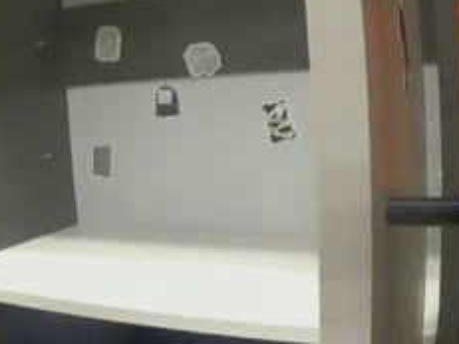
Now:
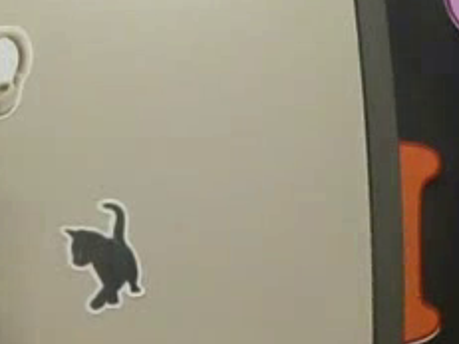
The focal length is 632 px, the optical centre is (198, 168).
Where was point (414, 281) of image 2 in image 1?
out of view
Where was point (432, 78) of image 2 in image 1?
out of view
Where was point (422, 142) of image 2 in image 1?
out of view
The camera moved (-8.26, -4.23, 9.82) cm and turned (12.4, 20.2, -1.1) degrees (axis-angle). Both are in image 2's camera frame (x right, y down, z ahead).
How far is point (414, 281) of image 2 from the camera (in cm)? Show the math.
Same point in image 1: out of view, so can't triangulate
Estimated depth ≈ 84.3 cm
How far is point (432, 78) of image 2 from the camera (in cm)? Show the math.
Same point in image 1: out of view, so can't triangulate
Estimated depth ≈ 85.9 cm
